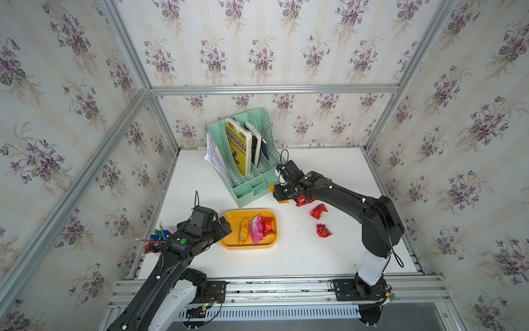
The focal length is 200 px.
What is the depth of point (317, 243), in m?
0.881
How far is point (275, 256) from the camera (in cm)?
83.2
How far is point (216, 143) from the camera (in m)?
1.040
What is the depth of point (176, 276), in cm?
49.8
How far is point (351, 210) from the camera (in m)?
0.519
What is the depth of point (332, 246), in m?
0.857
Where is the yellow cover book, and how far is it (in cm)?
(240, 139), 94.6 cm
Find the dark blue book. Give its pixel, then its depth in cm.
(265, 150), 105.8 cm
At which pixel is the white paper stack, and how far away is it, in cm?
(212, 155), 79.6 cm
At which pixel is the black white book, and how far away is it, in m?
(256, 137), 0.983 m
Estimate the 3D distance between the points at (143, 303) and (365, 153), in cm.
127.1
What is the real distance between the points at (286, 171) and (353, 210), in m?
0.263
